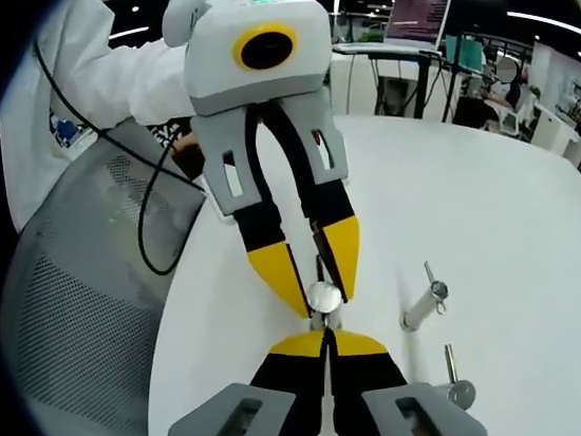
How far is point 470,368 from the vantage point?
0.348 feet

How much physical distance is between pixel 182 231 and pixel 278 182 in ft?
0.488

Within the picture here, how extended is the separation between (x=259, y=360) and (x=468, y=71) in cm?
197.5

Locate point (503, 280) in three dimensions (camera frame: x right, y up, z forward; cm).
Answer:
(22.6, -6.4, 15.0)

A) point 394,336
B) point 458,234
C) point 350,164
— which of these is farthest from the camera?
point 350,164

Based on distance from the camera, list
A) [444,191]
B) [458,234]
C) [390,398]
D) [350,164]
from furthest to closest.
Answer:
[350,164] → [444,191] → [458,234] → [390,398]

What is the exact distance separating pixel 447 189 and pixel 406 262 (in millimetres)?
153

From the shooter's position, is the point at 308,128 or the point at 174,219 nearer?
the point at 308,128

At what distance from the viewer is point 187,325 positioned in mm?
180

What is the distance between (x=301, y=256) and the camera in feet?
0.719

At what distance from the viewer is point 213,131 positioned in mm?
114

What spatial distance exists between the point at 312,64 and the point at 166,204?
246 millimetres

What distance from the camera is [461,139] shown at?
0.364m

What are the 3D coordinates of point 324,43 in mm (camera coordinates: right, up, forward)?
(14, 89, 87)

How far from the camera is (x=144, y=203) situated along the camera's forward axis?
0.763 ft

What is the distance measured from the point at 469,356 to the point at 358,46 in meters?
0.593

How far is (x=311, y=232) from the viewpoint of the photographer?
0.238 metres

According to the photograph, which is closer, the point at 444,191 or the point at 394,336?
the point at 394,336

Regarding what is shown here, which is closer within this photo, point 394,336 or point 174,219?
point 394,336

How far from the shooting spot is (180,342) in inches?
6.61

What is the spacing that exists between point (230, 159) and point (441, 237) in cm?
22.3

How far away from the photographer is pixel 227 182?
0.114m

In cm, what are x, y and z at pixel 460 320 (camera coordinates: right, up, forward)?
(14.8, -9.0, 14.0)
